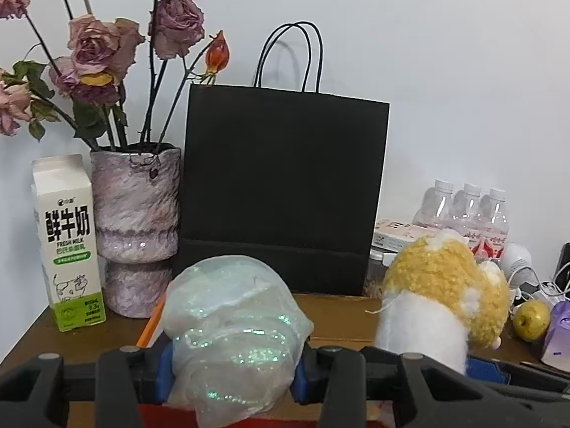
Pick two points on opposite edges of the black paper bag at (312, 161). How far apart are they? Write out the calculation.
True size ≈ 25.0 cm
Edge pixels: (184, 147), (382, 170)
Size in pixels = √((382 - 184)² + (170 - 147)²) = 199 px
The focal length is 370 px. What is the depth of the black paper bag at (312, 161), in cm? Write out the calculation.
Distance = focal length · true size / size in pixels = 370 · 25.0 / 199 = 46.5 cm
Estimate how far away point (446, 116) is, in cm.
52.1
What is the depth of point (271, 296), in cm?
13.0
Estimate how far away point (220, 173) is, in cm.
46.4
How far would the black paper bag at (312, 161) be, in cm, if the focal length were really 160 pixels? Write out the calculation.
Distance = focal length · true size / size in pixels = 160 · 25.0 / 199 = 20.1 cm
